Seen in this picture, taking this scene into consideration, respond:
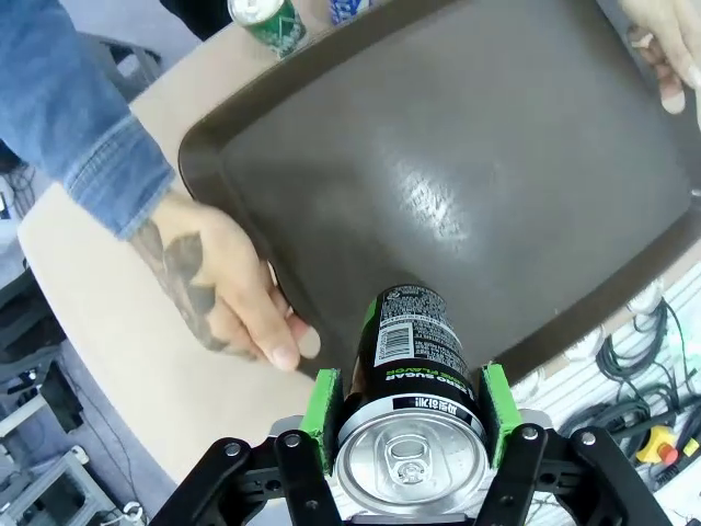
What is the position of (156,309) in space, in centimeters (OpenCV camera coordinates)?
(-25.8, 5.7, 48.8)

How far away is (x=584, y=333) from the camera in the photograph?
27.5cm

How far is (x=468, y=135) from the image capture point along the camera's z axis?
0.278 metres

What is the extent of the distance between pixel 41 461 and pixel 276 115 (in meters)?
2.746

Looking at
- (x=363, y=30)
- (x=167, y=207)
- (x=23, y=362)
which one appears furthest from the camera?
(x=23, y=362)

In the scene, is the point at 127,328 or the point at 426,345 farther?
the point at 127,328

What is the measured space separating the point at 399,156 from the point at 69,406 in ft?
6.836

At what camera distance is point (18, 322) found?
1184 mm

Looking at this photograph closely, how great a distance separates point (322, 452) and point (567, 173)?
0.923 ft

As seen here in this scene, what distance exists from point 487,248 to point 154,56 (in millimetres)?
1447

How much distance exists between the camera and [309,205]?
29.6 cm

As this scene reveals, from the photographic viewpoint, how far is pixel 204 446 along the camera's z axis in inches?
20.97

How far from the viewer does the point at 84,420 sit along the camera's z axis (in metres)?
1.619

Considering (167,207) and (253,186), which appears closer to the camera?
(167,207)

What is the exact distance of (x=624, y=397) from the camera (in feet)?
2.052

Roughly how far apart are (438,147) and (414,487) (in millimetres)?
238

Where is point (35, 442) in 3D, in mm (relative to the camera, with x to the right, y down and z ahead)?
(-1922, 1073, 1711)

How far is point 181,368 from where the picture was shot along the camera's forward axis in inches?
19.87

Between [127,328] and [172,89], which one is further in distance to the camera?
[127,328]

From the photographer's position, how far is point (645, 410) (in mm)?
608

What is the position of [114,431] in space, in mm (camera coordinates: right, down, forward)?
(-1160, 812, 1611)

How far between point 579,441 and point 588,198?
0.833 feet

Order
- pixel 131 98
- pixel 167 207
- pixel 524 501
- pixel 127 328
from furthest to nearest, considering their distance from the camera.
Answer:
pixel 131 98 → pixel 127 328 → pixel 167 207 → pixel 524 501
